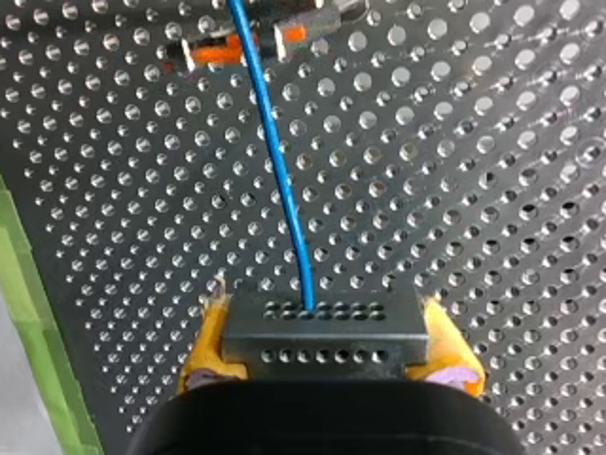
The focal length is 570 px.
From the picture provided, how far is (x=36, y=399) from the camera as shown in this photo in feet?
1.594

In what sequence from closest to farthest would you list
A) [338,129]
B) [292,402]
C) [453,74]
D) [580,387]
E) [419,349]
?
[292,402], [419,349], [453,74], [338,129], [580,387]

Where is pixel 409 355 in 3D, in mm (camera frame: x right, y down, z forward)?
(21, 25, 109)

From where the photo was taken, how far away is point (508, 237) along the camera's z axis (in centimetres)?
31.6

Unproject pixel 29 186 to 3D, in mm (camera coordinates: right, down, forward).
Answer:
(-183, -27, 389)

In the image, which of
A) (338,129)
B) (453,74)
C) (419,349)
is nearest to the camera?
(419,349)

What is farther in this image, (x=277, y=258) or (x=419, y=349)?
(x=277, y=258)

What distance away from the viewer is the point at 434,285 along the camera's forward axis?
340 mm

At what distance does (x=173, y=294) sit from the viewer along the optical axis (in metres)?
0.396

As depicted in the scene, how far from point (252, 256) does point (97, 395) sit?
201 millimetres

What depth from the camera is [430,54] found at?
0.287 metres

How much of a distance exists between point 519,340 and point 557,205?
89 millimetres

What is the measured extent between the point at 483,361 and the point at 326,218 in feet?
0.438

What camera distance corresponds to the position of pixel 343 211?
1.100 ft

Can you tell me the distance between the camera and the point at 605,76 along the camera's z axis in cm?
27.1

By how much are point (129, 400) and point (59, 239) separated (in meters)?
0.144

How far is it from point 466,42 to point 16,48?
10.22 inches

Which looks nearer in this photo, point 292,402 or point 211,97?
point 292,402

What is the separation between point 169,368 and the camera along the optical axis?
16.83 inches

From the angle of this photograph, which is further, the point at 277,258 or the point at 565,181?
the point at 277,258

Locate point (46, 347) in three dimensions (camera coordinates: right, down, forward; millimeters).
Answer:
(-202, 95, 454)

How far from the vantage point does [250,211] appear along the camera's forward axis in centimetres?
35.2

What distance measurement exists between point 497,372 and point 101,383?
0.989ft
